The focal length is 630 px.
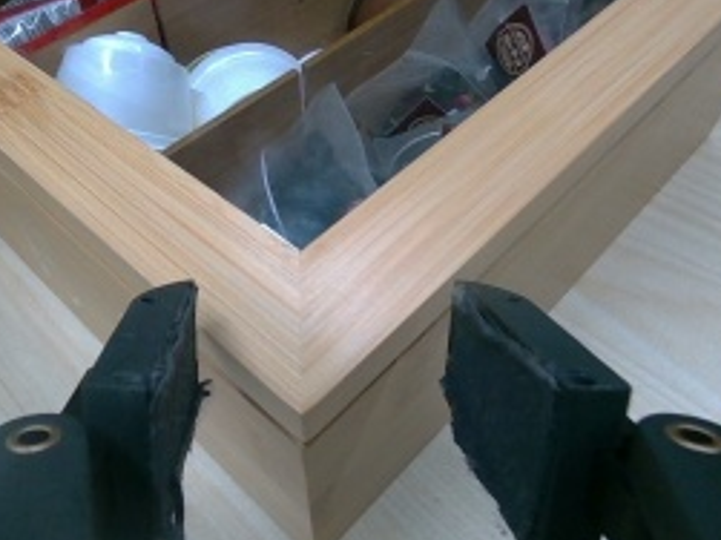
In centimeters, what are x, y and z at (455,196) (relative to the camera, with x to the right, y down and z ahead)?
(1.8, -1.4, 12.7)

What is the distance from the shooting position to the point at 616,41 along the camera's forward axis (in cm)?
16.2

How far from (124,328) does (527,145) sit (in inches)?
3.73

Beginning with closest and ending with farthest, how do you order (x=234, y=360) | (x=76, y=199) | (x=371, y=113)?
(x=234, y=360) → (x=76, y=199) → (x=371, y=113)

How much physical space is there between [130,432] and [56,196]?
7.9 cm

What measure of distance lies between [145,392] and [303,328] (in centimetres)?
4.3

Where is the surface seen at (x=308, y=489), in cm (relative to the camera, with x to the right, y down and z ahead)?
(-1.0, 4.3, 12.1)

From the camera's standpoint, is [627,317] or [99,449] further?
[627,317]

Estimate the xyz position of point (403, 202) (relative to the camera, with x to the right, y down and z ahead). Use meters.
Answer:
(0.008, -0.013, 0.125)

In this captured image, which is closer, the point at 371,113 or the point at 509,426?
the point at 509,426

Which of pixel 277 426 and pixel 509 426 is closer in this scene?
pixel 509 426

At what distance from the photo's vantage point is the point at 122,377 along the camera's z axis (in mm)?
65

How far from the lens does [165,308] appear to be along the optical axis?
0.081 m

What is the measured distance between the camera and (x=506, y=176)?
131 mm

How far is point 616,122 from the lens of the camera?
0.475 ft

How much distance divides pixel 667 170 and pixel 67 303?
0.714 feet

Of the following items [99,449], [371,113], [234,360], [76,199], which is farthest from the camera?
[371,113]

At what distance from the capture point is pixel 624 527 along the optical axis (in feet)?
0.233

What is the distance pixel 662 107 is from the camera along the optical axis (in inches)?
6.99

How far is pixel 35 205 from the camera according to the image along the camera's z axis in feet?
0.467

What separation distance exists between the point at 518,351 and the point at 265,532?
116 mm

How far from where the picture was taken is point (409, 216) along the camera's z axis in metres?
0.123

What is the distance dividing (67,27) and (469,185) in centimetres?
14.6
